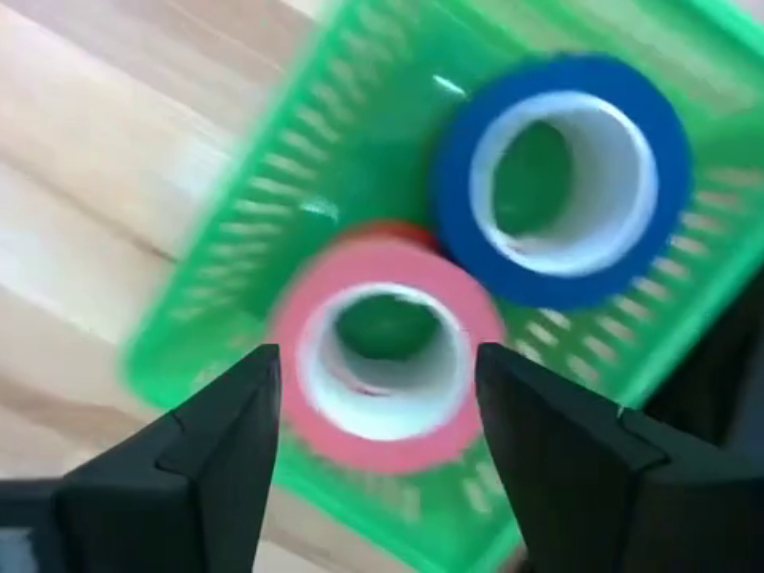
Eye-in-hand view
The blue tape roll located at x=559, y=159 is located 0.105 m from the end effector's fingertips.
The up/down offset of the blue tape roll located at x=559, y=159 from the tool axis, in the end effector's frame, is 0.034 m up.
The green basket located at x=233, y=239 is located 0.096 m from the end effector's fingertips.
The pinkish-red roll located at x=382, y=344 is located 0.077 m from the end effector's fingertips.
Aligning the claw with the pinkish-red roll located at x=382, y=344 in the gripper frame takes 0.004 m right and 0.029 m down.
